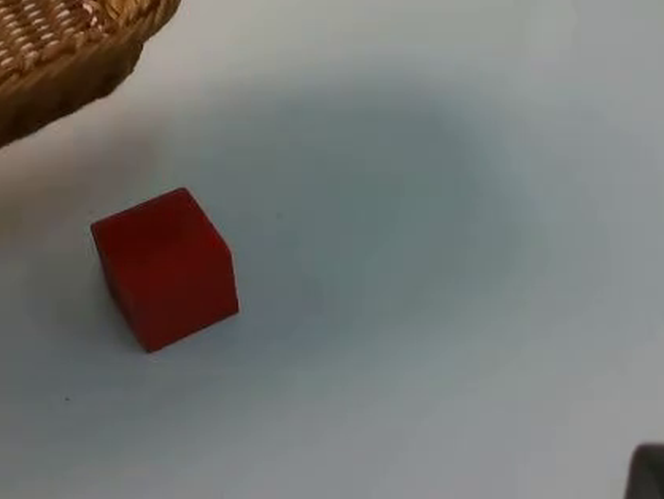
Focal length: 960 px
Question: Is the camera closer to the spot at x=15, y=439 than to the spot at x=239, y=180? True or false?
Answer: True

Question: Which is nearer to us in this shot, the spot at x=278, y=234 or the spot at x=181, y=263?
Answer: That would be the spot at x=181, y=263.

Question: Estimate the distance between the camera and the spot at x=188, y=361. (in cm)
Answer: I'd say 45.3cm.

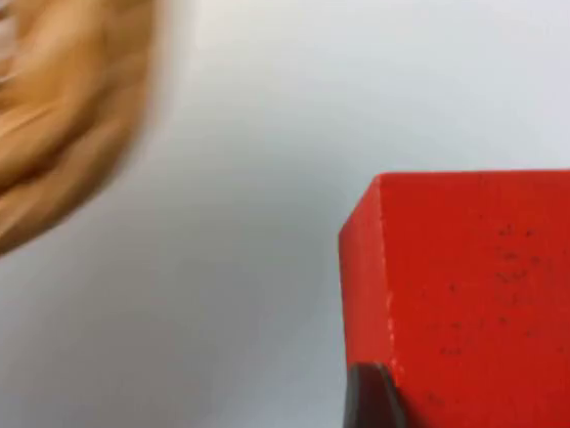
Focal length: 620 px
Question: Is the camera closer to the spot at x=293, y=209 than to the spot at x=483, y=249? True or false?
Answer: False

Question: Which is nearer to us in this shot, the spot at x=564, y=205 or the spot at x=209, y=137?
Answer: That would be the spot at x=564, y=205.

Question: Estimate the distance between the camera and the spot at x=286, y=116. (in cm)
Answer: I'd say 28.2cm.

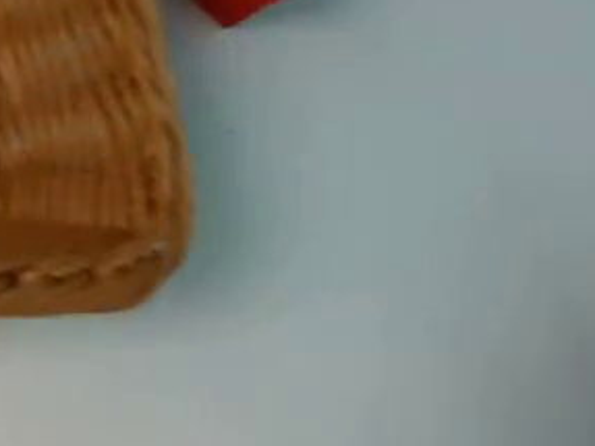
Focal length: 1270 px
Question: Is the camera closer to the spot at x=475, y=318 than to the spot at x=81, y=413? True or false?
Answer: False

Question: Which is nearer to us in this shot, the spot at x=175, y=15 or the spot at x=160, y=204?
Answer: That would be the spot at x=160, y=204.

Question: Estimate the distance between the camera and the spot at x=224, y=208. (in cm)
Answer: I'd say 44.3cm.

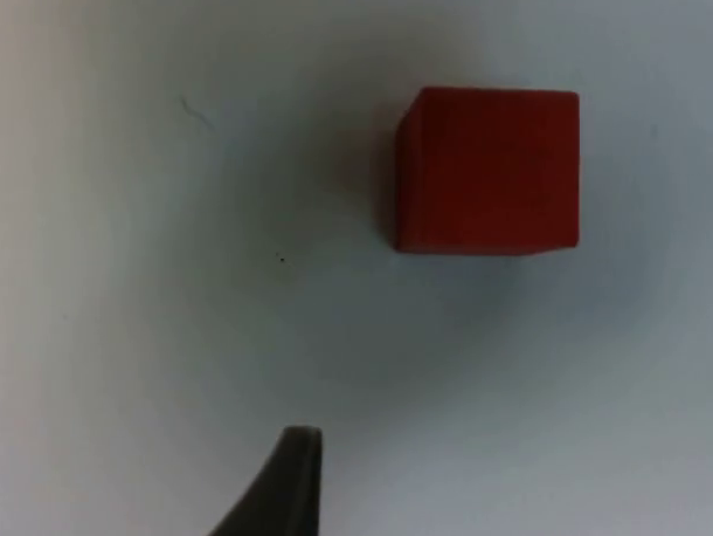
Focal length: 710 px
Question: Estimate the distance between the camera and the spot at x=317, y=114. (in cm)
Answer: I'd say 26.0cm.

